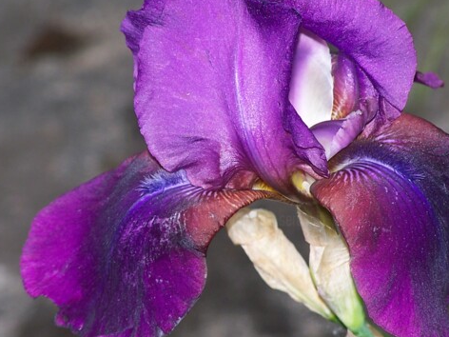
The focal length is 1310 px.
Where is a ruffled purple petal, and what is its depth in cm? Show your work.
Position in the image: (126, 253)
Opposite edges: (53, 301), (263, 192)
Apparent size = sqrt((263 - 53)**2 + (301 - 192)**2) = 237 px
Physical size ~ 5.5 cm
Distance from the camera = focal length * physical size / apparent size = 1310 * 5.5 / 237 = 30.4 cm
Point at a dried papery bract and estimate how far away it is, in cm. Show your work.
Position in the image: (275, 257)
Opposite edges: (237, 212), (327, 318)
Apparent size = sqrt((327 - 237)**2 + (318 - 212)**2) = 139 px
Physical size ~ 3.4 cm
Distance from the camera = focal length * physical size / apparent size = 1310 * 3.4 / 139 = 32.0 cm
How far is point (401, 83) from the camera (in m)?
0.301
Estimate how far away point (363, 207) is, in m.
0.288
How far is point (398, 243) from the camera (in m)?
0.284
